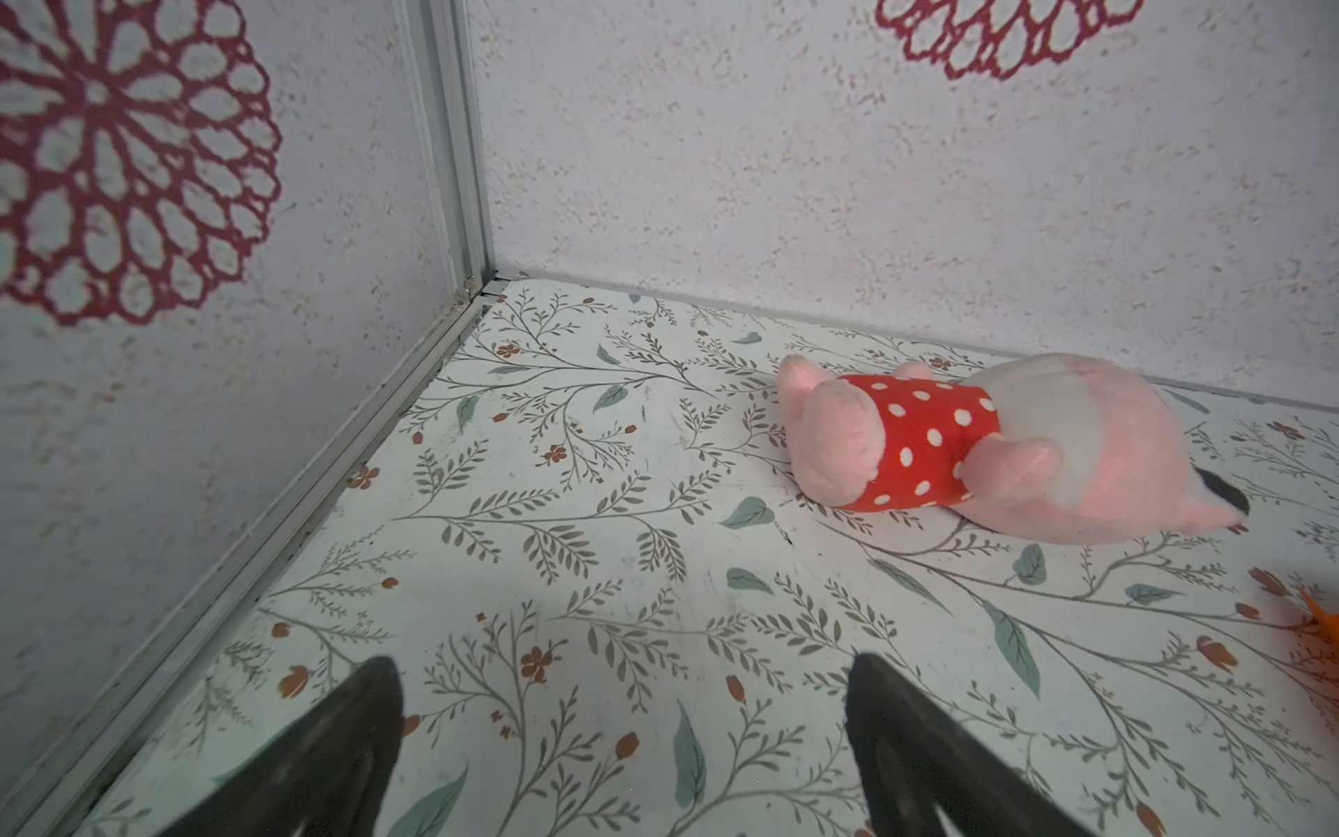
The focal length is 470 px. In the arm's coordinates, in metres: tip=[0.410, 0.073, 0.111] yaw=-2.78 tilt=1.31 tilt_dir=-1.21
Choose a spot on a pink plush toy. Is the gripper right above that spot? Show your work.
Pink plush toy: pixel (1016, 448)
Where the gripper would land: (615, 812)
Gap right in the picture: about 0.162 m
Gap up in the picture: about 0.098 m
Picture right, in the arm's axes = (cos(yaw), sin(yaw)) = (cos(-2.78), sin(-2.78)) = (-0.935, -0.354)
Picture up, in the arm's axes = (-sin(yaw), cos(yaw)) = (0.354, -0.935)
Move = gap right * picture right + gap up * picture up = 0.162 * (-0.935, -0.354) + 0.098 * (0.354, -0.935) = (-0.117, -0.149) m
Target = tip + move = (0.410, 0.073) + (-0.117, -0.149) = (0.293, -0.076) m
Length of the move = sqrt((-0.117)^2 + (-0.149)^2) = 0.189 m
Lined up (within 0.02 m)? 0.189 >= 0.02, so no
